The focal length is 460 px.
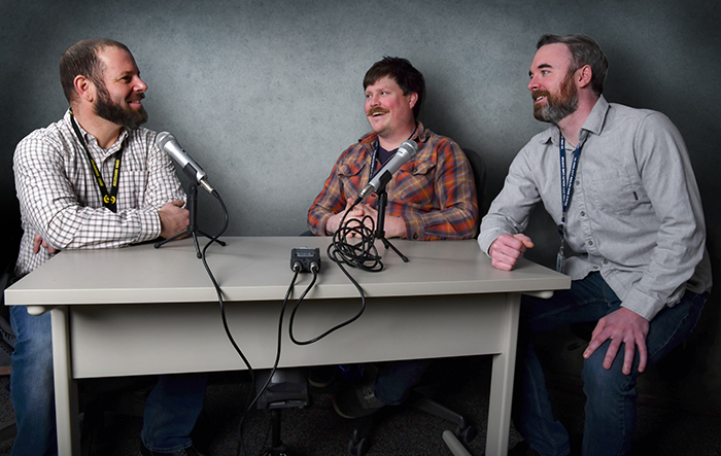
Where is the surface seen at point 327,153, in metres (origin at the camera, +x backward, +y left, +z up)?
(-2.36, 0.17, 0.38)

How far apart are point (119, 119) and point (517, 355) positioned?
158 cm

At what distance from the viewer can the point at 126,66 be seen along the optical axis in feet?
5.36

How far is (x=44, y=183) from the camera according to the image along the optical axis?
4.34 ft

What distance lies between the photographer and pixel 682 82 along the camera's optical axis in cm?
226

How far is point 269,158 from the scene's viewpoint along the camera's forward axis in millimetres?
2326

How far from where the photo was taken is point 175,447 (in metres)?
1.46

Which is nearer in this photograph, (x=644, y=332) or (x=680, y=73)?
(x=644, y=332)

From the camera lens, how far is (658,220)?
1.42 meters

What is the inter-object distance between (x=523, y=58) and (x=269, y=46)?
1281 millimetres

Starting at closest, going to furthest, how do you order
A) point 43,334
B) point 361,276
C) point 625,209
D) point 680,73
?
point 361,276 < point 43,334 < point 625,209 < point 680,73

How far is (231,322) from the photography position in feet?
3.43

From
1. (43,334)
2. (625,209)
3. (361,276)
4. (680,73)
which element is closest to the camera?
(361,276)

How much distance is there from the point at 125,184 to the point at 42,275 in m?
0.75

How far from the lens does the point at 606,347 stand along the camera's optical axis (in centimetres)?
125

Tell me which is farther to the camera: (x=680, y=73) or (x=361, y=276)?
(x=680, y=73)

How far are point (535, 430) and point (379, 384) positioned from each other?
1.70ft

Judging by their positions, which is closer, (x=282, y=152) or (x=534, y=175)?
(x=534, y=175)

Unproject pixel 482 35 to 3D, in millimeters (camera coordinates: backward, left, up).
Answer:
(-2330, -617, 974)

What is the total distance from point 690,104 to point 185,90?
2458mm

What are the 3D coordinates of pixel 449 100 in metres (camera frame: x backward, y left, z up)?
(-2.38, -0.46, 0.66)

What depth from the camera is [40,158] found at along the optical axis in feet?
4.55

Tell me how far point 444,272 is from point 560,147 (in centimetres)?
79
